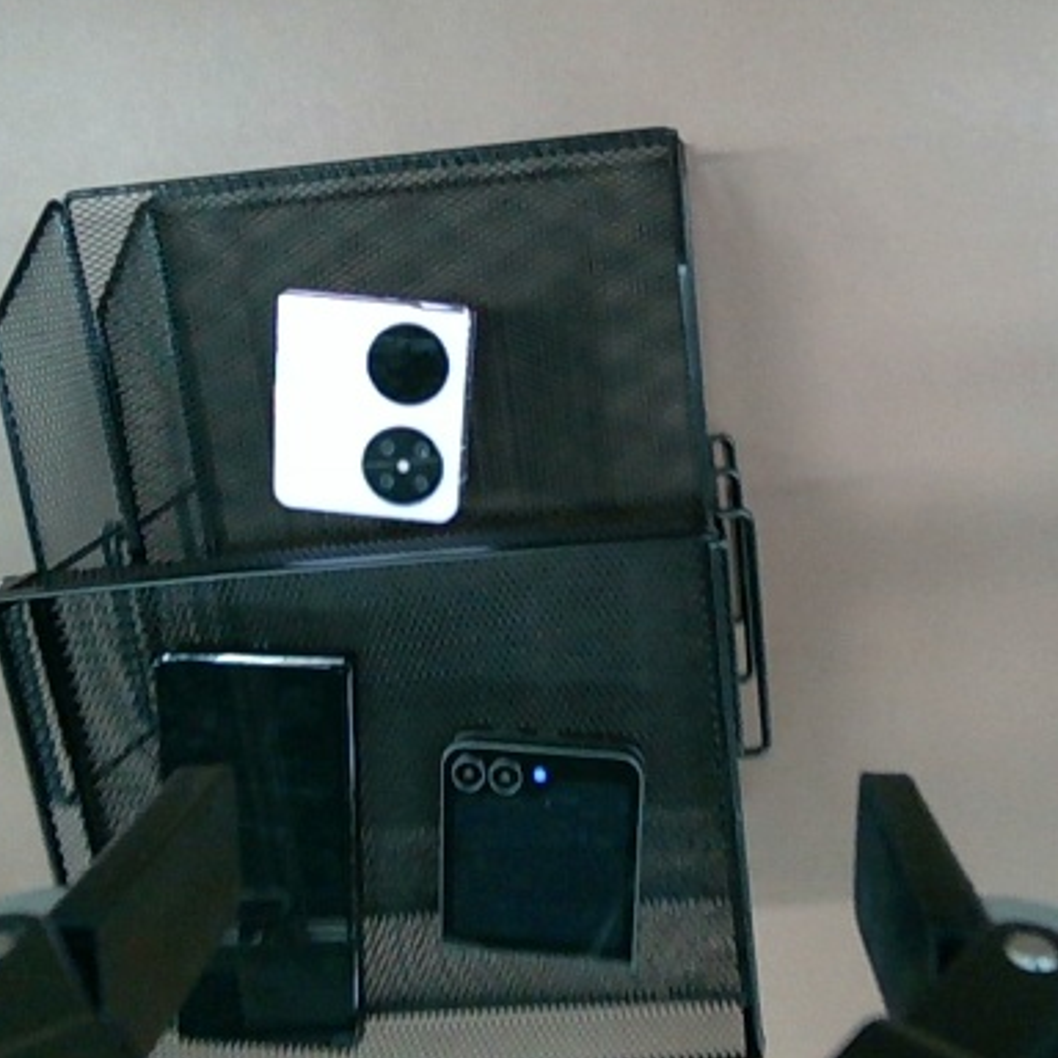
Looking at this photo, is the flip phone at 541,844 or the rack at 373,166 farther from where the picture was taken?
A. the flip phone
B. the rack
B
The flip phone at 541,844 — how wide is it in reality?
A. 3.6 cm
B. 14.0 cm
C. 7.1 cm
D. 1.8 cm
C
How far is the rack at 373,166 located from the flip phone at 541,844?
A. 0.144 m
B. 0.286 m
B
